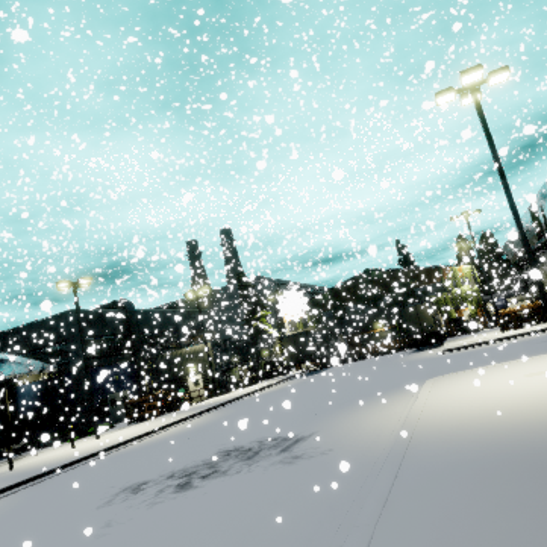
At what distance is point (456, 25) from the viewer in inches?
365

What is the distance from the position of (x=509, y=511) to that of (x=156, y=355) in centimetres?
4370

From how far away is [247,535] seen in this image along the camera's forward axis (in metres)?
8.07

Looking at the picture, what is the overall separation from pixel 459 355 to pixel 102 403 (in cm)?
2905

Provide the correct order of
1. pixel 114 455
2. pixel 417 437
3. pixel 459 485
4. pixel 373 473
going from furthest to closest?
pixel 114 455, pixel 417 437, pixel 373 473, pixel 459 485

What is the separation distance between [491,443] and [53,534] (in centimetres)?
960

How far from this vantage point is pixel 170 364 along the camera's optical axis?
4667 centimetres

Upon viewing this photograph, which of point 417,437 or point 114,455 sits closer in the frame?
point 417,437

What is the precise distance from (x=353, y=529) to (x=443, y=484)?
71.4 inches

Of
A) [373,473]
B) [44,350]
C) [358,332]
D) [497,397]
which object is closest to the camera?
[373,473]

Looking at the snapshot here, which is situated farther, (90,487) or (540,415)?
(90,487)

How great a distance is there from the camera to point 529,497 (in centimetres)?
619

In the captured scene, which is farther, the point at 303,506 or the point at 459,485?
the point at 303,506

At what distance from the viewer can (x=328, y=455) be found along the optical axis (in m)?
12.3

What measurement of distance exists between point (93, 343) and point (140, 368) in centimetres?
544

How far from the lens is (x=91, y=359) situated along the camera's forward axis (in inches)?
1657

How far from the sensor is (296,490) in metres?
9.98

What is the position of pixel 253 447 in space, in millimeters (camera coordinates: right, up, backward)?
(-643, -5631, -15920)

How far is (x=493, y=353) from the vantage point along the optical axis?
88.9ft

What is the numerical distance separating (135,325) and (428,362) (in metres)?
28.1

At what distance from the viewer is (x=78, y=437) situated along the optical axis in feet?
114

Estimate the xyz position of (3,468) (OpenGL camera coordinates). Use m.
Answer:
(-14.91, -10.78, -27.23)

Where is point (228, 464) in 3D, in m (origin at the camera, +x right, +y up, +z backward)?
(-1.32, -5.51, -14.24)
